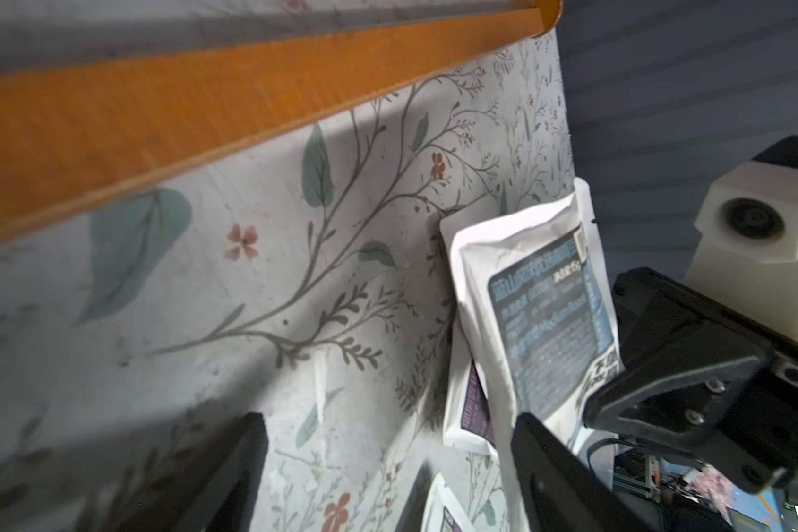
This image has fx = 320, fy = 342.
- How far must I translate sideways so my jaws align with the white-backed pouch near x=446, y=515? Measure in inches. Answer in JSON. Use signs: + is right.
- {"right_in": 1.2}
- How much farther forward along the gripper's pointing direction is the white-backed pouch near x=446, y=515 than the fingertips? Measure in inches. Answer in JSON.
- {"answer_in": 1.1}
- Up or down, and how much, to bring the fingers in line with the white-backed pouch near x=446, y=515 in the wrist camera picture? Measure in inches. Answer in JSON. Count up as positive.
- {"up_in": -4.2}
